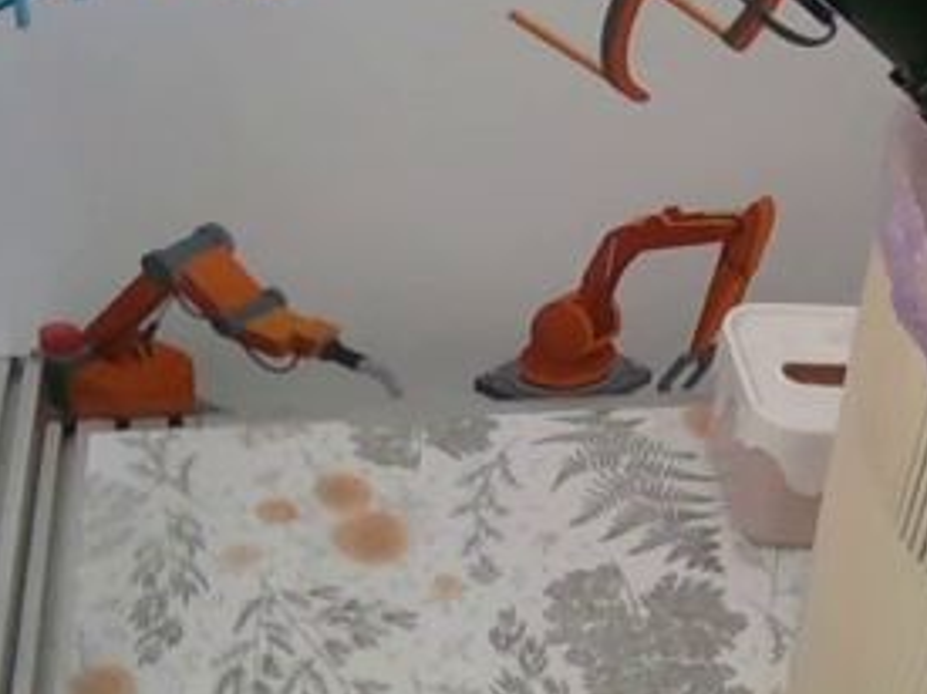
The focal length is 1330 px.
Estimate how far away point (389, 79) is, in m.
0.76
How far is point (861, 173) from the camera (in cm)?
87.8
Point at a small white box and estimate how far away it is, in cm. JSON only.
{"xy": [783, 352], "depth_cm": 76.8}
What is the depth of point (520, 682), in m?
0.65
